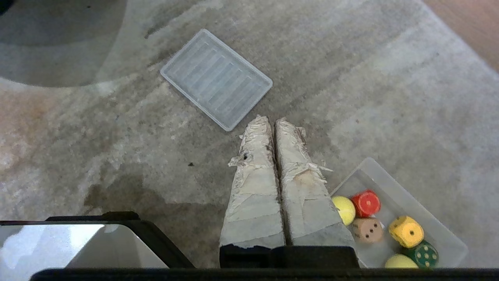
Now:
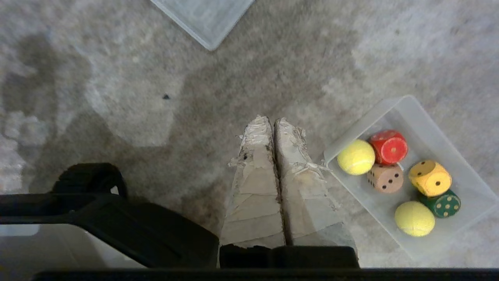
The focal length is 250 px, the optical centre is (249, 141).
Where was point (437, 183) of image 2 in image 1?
[411, 232]
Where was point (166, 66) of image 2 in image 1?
[194, 142]
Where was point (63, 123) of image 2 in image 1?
[106, 183]
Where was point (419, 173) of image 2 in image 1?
[395, 225]
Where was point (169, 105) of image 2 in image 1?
[192, 171]
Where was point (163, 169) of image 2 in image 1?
[180, 224]
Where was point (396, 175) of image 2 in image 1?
[375, 225]
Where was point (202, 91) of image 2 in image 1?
[218, 160]
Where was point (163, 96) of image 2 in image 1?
[188, 164]
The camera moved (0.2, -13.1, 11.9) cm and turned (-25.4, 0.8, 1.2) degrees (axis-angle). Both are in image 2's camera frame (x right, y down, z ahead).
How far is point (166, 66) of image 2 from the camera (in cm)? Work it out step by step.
Same point in image 1: (194, 142)
Lens distortion: small
Corrected for the turn = (194, 142) rotated by (25.4, -0.8, -1.2) degrees = (183, 25)
Disparity in y = 25 - 66 = -41 px
Pixels from centre = 25 - 141 = -116 px
Depth = (focal length * move down - pixels from centre * move ahead) / disparity = (250 * (-13.1) - (-116) * 11.9) / (-41) = (-3275 - (-1380.4)) / (-41) = -1894.6 / (-41) = 46.2 cm
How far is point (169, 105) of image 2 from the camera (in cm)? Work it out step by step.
Same point in image 1: (192, 171)
Lens distortion: small
Corrected for the turn = (192, 171) rotated by (25.4, -0.8, -1.2) degrees = (185, 58)
Disparity in y = 58 - 105 = -47 px
Pixels from centre = 58 - 141 = -83 px
Depth = (focal length * move down - pixels from centre * move ahead) / disparity = (250 * (-13.1) - (-83) * 11.9) / (-47) = (-3275 - (-987.7)) / (-47) = -2287.3 / (-47) = 48.7 cm
